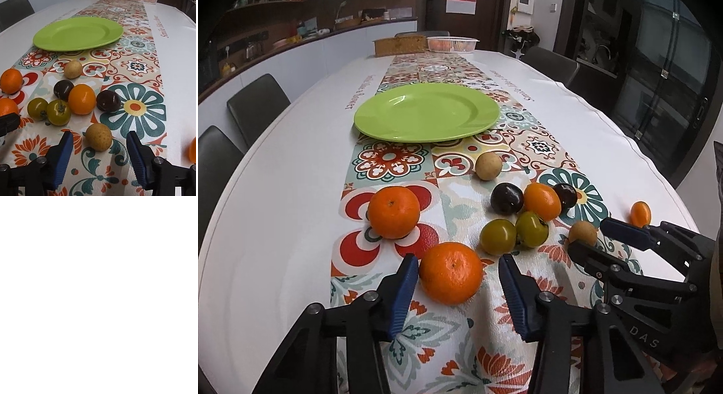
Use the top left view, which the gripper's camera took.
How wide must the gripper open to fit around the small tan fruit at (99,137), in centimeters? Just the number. 2.6
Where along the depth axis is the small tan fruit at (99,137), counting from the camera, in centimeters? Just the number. 12.2
